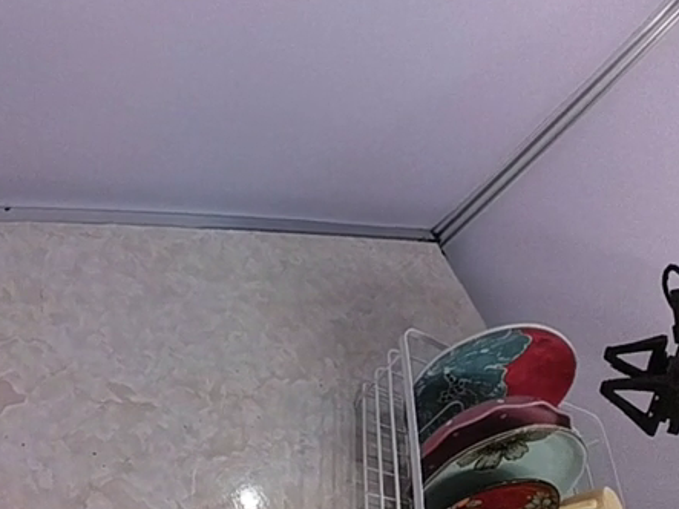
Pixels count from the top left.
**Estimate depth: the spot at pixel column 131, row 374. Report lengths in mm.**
469 millimeters

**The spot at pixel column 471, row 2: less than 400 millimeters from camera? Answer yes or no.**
No

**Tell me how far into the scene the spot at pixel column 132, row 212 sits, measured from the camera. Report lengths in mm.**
611 millimeters

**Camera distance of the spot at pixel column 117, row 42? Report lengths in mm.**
434 millimeters

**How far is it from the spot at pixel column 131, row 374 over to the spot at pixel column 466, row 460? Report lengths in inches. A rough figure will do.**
13 inches

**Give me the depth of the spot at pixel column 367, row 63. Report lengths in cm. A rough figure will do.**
61 centimeters

